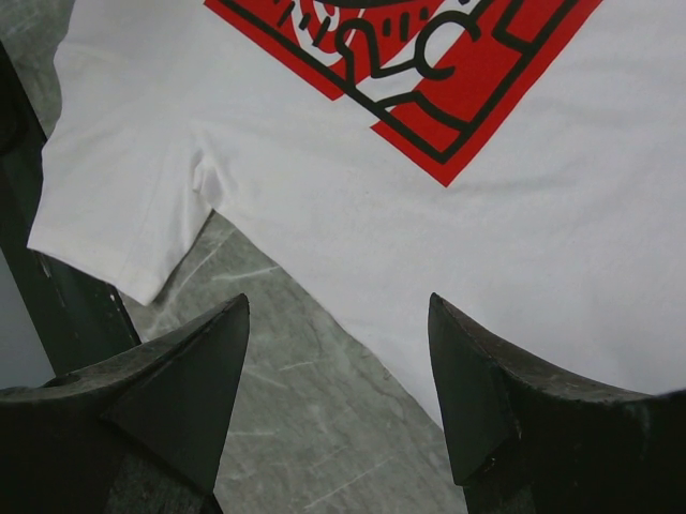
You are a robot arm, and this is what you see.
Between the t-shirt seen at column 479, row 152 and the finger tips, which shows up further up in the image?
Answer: the t-shirt seen at column 479, row 152
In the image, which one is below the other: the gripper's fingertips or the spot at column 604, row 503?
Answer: the spot at column 604, row 503
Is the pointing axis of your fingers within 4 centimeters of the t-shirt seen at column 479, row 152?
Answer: nope
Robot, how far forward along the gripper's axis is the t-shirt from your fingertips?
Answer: about 13.5 centimeters
